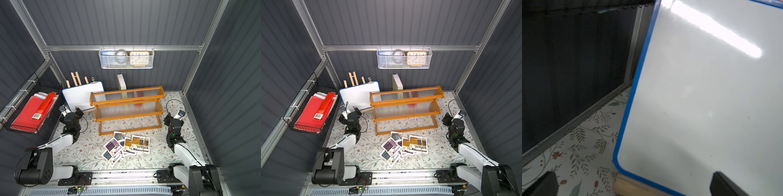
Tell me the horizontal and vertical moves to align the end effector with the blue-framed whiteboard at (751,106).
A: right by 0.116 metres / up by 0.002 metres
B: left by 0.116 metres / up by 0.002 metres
A
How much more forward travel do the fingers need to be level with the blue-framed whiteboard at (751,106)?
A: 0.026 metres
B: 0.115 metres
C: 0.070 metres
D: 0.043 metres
C
